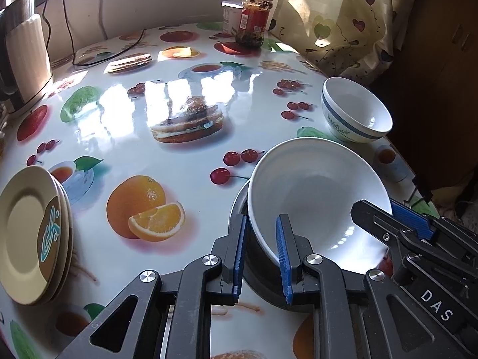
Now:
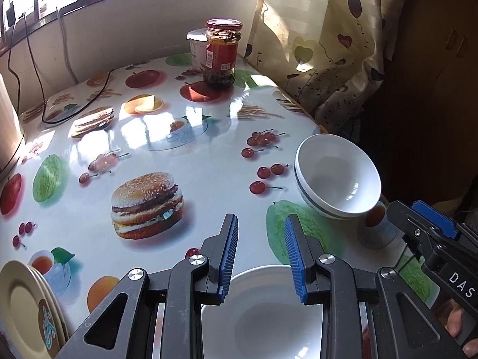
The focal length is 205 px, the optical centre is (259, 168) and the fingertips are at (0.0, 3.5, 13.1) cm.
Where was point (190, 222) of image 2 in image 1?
[229, 131]
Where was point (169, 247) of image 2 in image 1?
[207, 150]
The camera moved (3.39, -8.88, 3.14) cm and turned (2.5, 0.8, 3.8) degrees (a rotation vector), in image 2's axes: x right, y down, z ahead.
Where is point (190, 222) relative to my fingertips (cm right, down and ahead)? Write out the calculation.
Match in image 1: (229, 131)
Lens distortion: small
Without the rotation = (229, 131) rotated by (-2.5, -0.8, -3.8) degrees = (224, 142)
Shift in y = 142 - 222 = -80 px
Pixels from centre = 142 - 168 = -26 px
Depth = (focal length * move down - pixels from centre * move ahead) / shift = (205 * (-8.88) - (-26) * 3.14) / (-80) = (-1820.4 - (-81.64)) / (-80) = -1738.76 / (-80) = 21.7 cm
Right of the camera: about -7.8 cm
Down from the camera: about 6.1 cm
From the fingertips = (right, down, depth) - fingertips = (-7.8, 6.1, 21.7) - (0.0, 3.5, 13.1) = (-7.8, 2.6, 8.6) cm
Would closing now pinch that exact spot? no
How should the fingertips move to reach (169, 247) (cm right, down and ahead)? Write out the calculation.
Match in image 1: (207, 150)
Lens distortion: too large to triangulate
Depth: about 18.8 cm
Right of the camera: about -9.4 cm
Down from the camera: about 8.3 cm
From the fingertips = (right, down, depth) - fingertips = (-9.4, 8.3, 18.8) - (0.0, 3.5, 13.1) = (-9.4, 4.8, 5.7) cm
Would closing now pinch that exact spot? no
